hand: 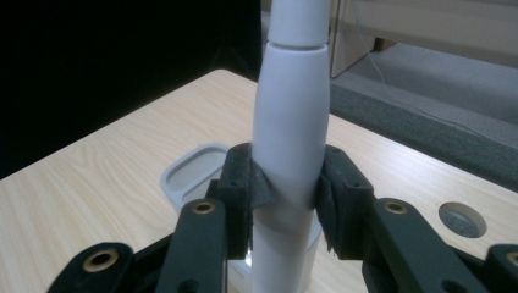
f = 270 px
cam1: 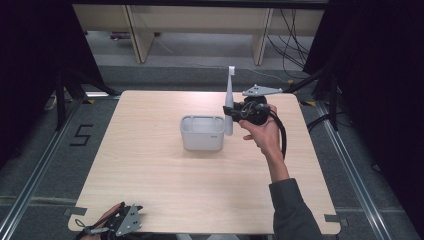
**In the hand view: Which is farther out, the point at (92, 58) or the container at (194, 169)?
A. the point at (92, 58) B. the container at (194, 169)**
A

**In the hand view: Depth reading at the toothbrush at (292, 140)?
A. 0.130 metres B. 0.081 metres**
B

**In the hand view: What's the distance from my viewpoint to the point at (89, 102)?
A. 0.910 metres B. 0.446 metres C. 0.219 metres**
A

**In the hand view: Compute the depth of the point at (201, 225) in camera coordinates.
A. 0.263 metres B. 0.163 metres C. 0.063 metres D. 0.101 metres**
C

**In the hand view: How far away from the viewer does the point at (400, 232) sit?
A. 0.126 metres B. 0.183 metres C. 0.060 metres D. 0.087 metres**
C

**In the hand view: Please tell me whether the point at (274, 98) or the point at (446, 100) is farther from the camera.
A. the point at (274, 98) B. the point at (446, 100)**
B

